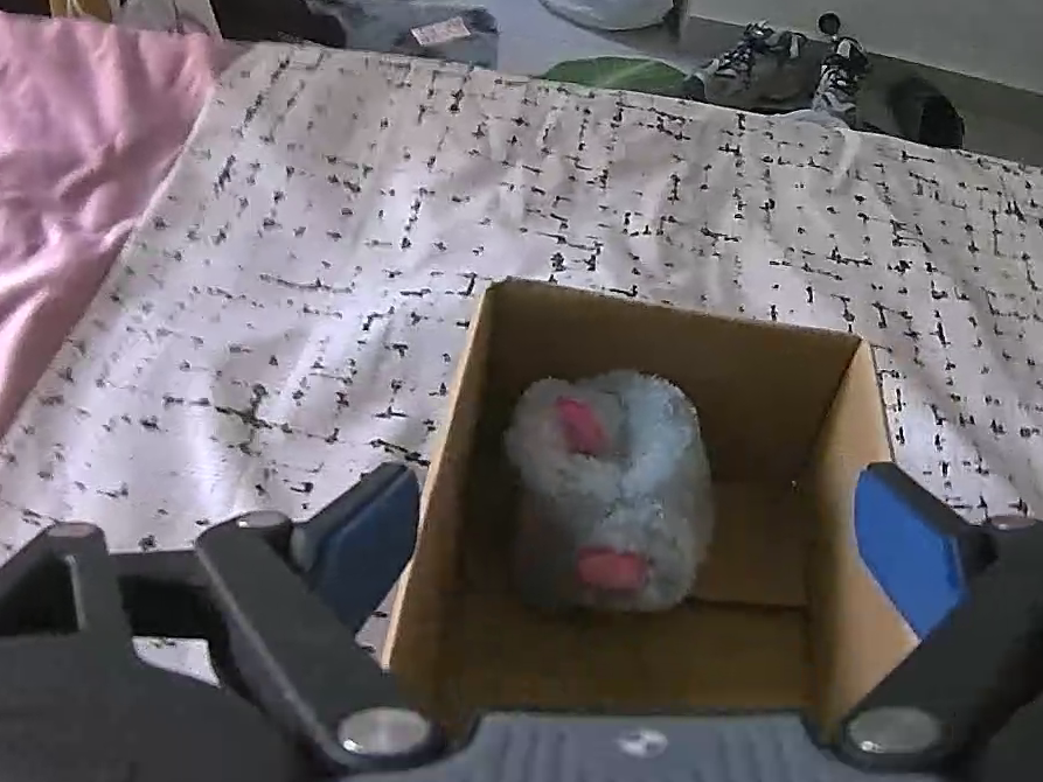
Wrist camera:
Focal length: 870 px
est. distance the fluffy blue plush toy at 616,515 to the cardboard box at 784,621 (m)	0.106
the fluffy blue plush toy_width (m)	0.071
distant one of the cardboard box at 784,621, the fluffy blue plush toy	cardboard box
